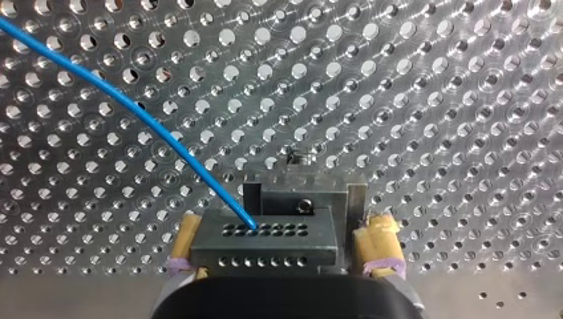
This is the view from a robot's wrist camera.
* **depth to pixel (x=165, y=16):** 8.9 in.
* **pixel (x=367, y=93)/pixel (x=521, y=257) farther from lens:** Pixel (x=521, y=257).
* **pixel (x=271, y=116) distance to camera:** 9.9 in.
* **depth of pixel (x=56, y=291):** 12.8 in.
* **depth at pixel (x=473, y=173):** 10.4 in.
